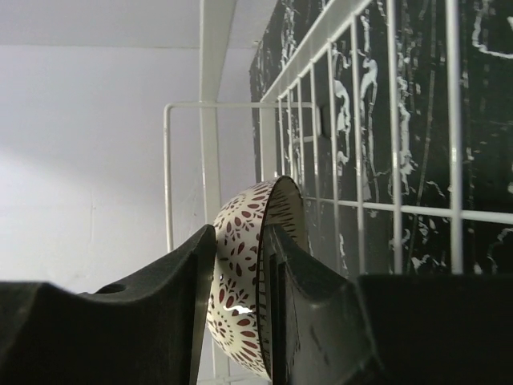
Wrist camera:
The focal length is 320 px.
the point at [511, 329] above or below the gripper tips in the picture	Below.
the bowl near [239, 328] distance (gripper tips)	4.3 cm.
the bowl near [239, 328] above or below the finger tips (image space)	Below.
